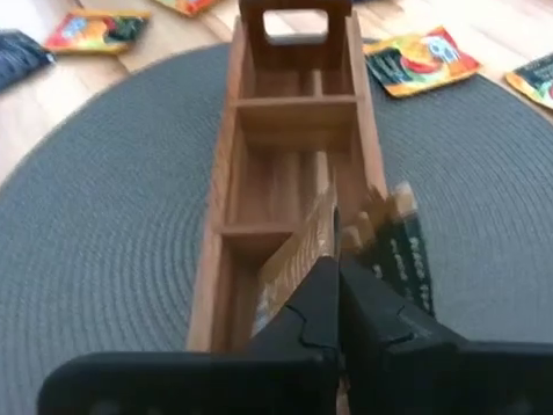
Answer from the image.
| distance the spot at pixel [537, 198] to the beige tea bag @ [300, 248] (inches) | 6 |
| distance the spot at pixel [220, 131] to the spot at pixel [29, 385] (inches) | 6 |
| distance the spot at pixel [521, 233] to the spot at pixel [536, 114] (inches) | 4 |
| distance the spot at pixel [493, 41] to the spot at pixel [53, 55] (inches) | 14 |
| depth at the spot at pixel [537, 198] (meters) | 0.21 |
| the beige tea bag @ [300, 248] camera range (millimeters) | 133 |
